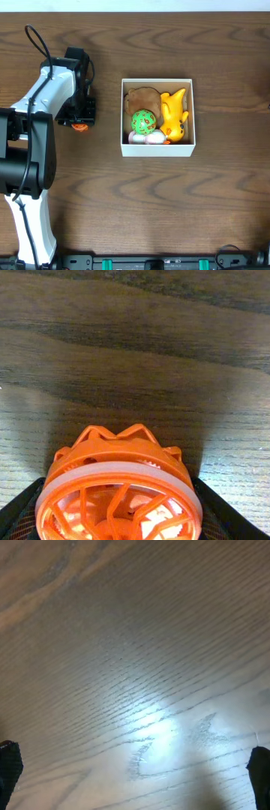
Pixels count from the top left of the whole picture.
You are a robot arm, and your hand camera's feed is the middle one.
Operator: Need to know the nearer one: the spot at column 227, row 333 or the spot at column 20, row 462. Reply in plain English.
Robot: In the depth comparison of the spot at column 227, row 333 and the spot at column 20, row 462, the closer one is the spot at column 227, row 333.
Operator: is the spot at column 98, row 357 further away than 4.3 centimeters from cam
Robot: Yes
Operator: What is the distance between the spot at column 227, row 333 and the spot at column 115, row 376, measured point to point? Report lengths in centimeters. Reply in plain English.
Robot: The Euclidean distance from the spot at column 227, row 333 to the spot at column 115, row 376 measures 3.4 centimeters.
Operator: How far does the camera sit from the spot at column 88, row 334? Report lengths in centimeters. Reply in plain English.
Robot: The camera sees the spot at column 88, row 334 at a depth of 6.7 centimeters.
Operator: What depth would a depth sensor at the camera report for the spot at column 20, row 393? Report lengths in centimeters. Reply in plain English.
Robot: From the lens, the spot at column 20, row 393 is about 7.5 centimeters away.
Operator: Depth to the spot at column 115, row 376, please. Report lengths in centimeters. Reply in plain English.
Robot: The distance between the camera and the spot at column 115, row 376 comes out to 7.4 centimeters.
Operator: From this vantage point, how far off is the spot at column 194, row 290? Report lengths in centimeters. Reply in plain English.
Robot: The distance between the lens and the spot at column 194, row 290 is 6.3 centimeters.
